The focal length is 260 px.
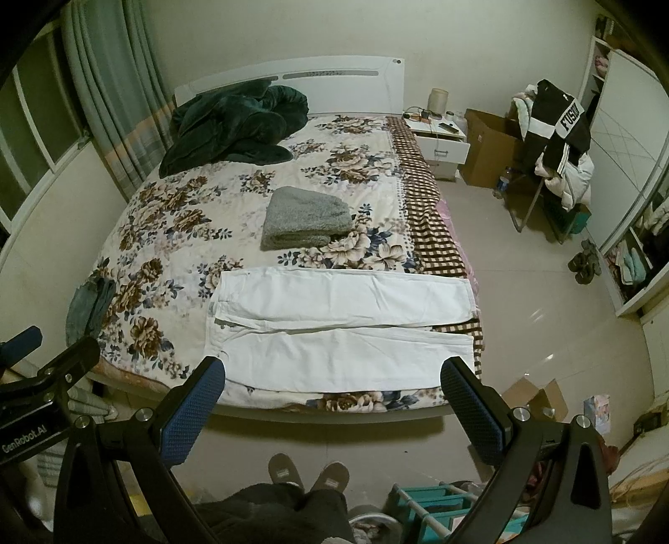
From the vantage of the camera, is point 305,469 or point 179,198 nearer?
point 305,469

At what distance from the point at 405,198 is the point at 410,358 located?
66.8 cm

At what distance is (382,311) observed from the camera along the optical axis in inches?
30.05

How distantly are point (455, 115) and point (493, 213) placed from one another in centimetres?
88.3

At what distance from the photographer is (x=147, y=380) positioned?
26.42 inches

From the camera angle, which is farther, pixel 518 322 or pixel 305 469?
pixel 518 322

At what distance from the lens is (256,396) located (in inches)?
26.37

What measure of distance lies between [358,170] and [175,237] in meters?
0.905

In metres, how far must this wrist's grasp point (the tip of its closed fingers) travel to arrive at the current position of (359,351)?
0.615

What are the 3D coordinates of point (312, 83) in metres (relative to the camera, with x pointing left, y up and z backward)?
(0.152, 1.483, -1.471)

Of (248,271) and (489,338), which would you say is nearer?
(248,271)

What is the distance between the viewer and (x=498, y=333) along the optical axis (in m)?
1.214

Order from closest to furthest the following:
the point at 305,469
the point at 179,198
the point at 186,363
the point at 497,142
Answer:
the point at 186,363 → the point at 305,469 → the point at 179,198 → the point at 497,142

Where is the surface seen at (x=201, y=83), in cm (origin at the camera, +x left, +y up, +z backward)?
(105.4, 160.7, -137.3)

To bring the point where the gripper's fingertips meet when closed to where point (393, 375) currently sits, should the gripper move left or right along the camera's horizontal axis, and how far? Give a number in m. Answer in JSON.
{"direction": "right", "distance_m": 0.167}

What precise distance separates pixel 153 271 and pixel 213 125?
91.3cm

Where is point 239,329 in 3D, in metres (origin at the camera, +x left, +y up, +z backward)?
(0.294, -0.139, -0.764)

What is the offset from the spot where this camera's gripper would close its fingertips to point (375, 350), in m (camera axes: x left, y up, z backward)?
(-0.120, -0.151, -0.590)

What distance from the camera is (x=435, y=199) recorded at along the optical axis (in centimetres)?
103.1

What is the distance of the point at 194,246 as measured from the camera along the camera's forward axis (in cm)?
94.0

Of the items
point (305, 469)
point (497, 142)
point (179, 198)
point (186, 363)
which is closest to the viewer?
point (186, 363)

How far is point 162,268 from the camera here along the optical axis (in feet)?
2.903

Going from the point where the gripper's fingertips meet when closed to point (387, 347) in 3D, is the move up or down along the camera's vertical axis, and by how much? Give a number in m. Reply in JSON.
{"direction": "down", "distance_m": 0.144}

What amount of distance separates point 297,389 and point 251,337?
217 mm

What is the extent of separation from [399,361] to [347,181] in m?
0.813

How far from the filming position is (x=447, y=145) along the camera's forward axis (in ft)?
5.029

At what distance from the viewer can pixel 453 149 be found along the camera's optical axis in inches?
60.82
